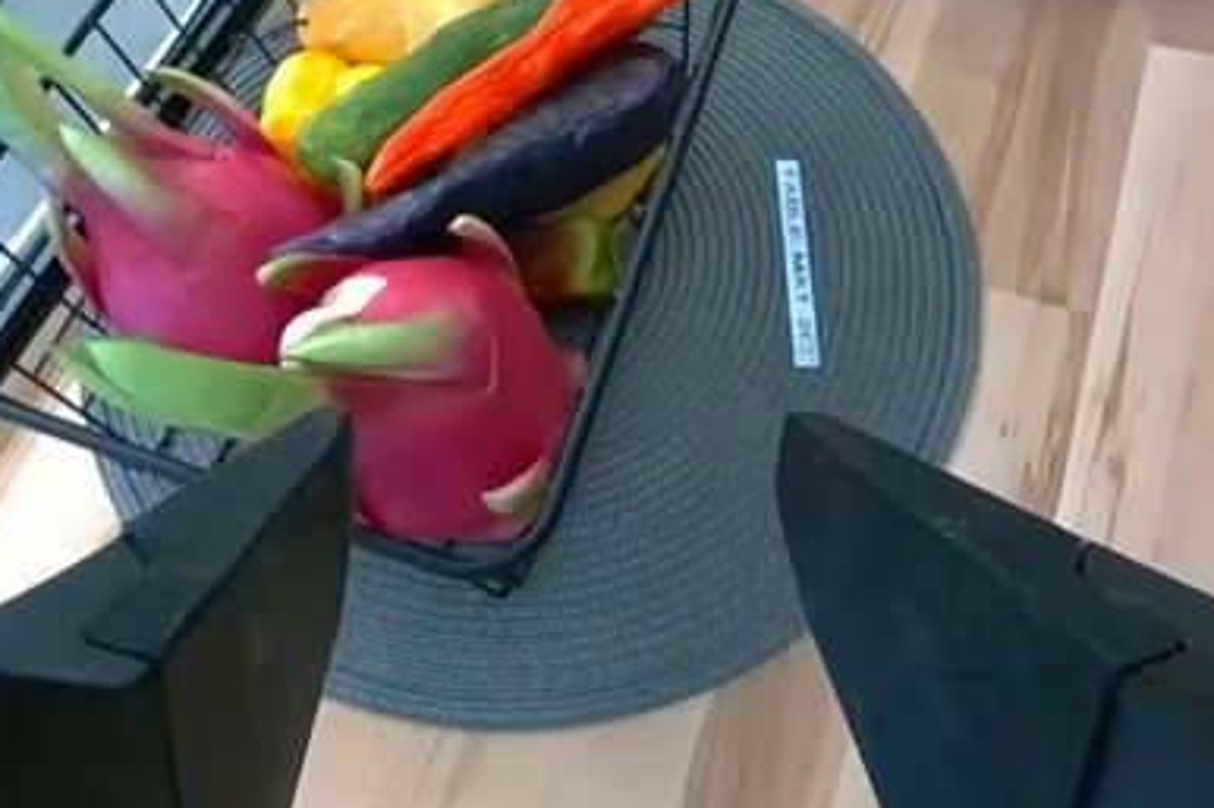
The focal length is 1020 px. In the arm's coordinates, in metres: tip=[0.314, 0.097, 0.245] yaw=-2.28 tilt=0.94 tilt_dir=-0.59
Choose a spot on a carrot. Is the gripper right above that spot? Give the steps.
Carrot: at (551, 39)
Going straight down, the gripper lands at: (661, 783)
Offset right in the picture ≈ -0.014 m
Offset up in the picture ≈ 0.221 m
Picture right, in the arm's axes = (cos(yaw), sin(yaw)) = (cos(-2.28), sin(-2.28)) = (-0.651, -0.759)
Picture up, in the arm's axes = (-sin(yaw), cos(yaw)) = (0.759, -0.651)
Move = offset right * picture right + offset up * picture up = -0.014 * (-0.651, -0.759) + 0.221 * (0.759, -0.651) = (0.177, -0.133) m
New position = tip + move = (0.314, 0.097) + (0.177, -0.133) = (0.491, -0.036) m
Distance to move = sqrt(0.177^2 + (-0.133)^2) = 0.221 m
Lined up (within 0.02 m)? 0.221 >= 0.02, so no
